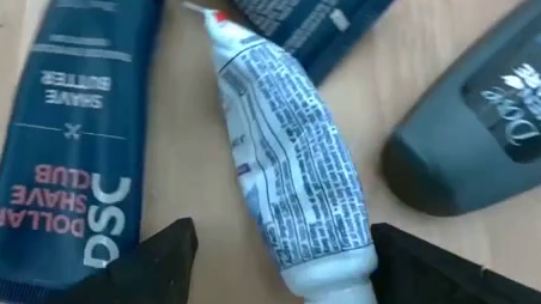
Q1. Estimate the real-world distance between the navy shave-butter tube at (71, 132) and the dark grey bottle at (512, 96).
a) 17 cm
b) 11 cm
A1. b)

Q2. Where along the depth axis is the navy shave-butter tube at (71, 132), counting from the camera?
a) 42 cm
b) 19 cm
c) 9 cm
A2. c)

Q3. Next, the distance between point (344, 265) and point (47, 53).
a) 4 cm
b) 6 cm
c) 9 cm
d) 3 cm
A3. c)

Q4. What is the depth value of the dark grey bottle at (512, 96)?
a) 3 cm
b) 6 cm
c) 10 cm
d) 17 cm
A4. c)

